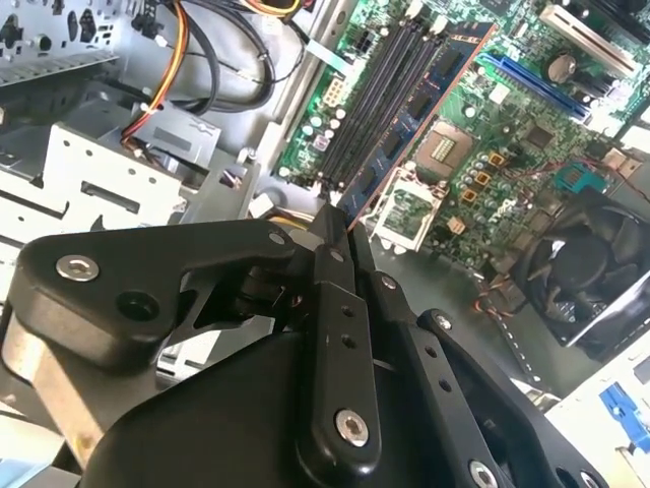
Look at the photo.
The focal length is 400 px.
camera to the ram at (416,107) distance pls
Around 14.4 centimetres
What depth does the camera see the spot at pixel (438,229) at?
Around 37.9 centimetres
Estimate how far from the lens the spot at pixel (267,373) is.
Around 7.4 centimetres
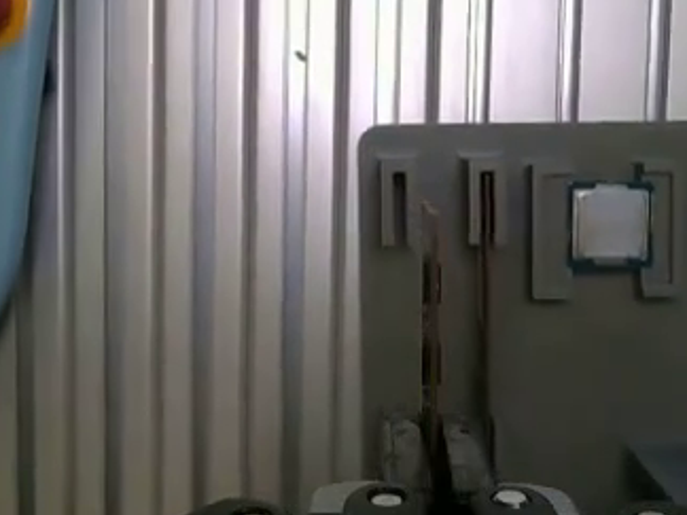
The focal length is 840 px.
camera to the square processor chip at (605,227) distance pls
Around 35.0 centimetres
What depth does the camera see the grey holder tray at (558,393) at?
Around 37.0 centimetres
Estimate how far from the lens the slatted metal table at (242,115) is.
Around 36.6 centimetres
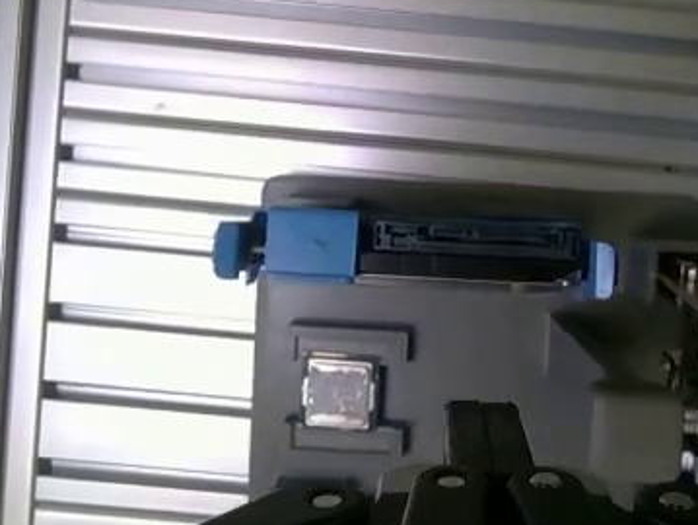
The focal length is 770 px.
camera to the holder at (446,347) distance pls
Around 37.4 centimetres
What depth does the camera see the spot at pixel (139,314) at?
Around 39.5 centimetres
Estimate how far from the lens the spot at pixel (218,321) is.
Around 39.1 centimetres
